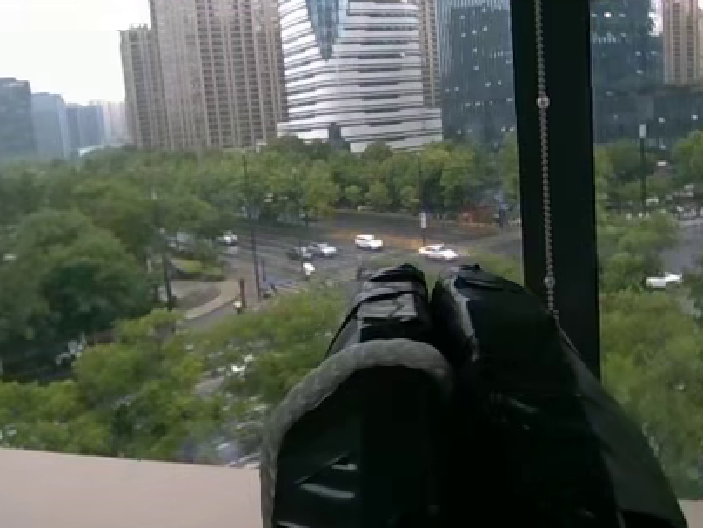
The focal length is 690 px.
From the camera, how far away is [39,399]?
987 mm

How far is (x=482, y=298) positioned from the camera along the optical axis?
0.267 ft

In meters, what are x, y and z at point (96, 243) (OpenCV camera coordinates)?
(-0.348, -0.029, 0.936)

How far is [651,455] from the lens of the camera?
0.219 feet

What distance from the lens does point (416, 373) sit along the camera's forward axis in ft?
0.221

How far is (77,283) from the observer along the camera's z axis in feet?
3.122

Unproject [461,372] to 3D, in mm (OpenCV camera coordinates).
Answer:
(11, 11, 72)

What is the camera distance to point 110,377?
956 millimetres

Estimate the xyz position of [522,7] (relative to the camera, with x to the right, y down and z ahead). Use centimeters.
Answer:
(13.6, -20.4, 54.1)

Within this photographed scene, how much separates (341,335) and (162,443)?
93.2cm

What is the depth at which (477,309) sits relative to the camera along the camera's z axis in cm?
7.9

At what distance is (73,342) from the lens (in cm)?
96.4

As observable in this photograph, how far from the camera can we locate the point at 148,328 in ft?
3.068
